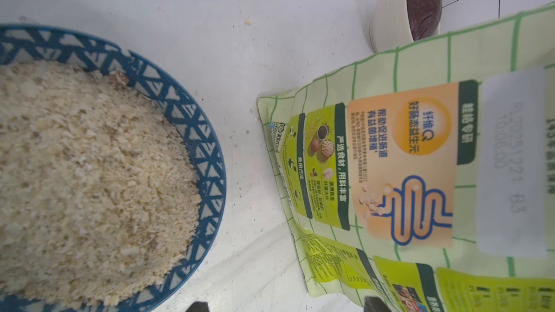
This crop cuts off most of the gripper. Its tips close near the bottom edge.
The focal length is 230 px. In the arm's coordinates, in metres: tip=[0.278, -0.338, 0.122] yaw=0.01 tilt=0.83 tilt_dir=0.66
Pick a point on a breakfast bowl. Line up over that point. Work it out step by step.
Breakfast bowl: at (208, 141)
Where the gripper would land: (184, 248)
Offset right in the picture ≈ -0.005 m, ignoring height (the point only appears right of the landing spot because of the viewpoint)
Offset up in the picture ≈ 0.069 m
Picture right, in the arm's axes = (cos(yaw), sin(yaw)) = (cos(0.01), sin(0.01)) = (1.000, 0.010)
Picture up, in the arm's axes = (-sin(yaw), cos(yaw)) = (-0.010, 1.000)
Move = offset right · picture right + offset up · picture up = -0.005 · (1.000, 0.010) + 0.069 · (-0.010, 1.000) = (-0.006, 0.069) m
Goal = tip + move = (0.278, -0.338) + (-0.006, 0.069) = (0.272, -0.269) m
Length of the move = √((-0.006)² + 0.069²) = 0.069 m
Already lined up (within 0.02 m)? 0.069 ≥ 0.02, so no
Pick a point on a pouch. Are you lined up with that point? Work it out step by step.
Pouch: at (437, 184)
Where the gripper would land: (184, 248)
Offset right in the picture ≈ 0.063 m
Offset up in the picture ≈ 0.047 m
Picture right, in the arm's axes = (cos(yaw), sin(yaw)) = (cos(0.01), sin(0.01)) = (1.000, 0.010)
Picture up, in the arm's axes = (-sin(yaw), cos(yaw)) = (-0.010, 1.000)
Move = offset right · picture right + offset up · picture up = 0.063 · (1.000, 0.010) + 0.047 · (-0.010, 1.000) = (0.063, 0.048) m
Goal = tip + move = (0.278, -0.338) + (0.063, 0.048) = (0.341, -0.290) m
Length of the move = √(0.063² + 0.048²) = 0.079 m
Lined up (within 0.02 m)? 0.079 ≥ 0.02, so no
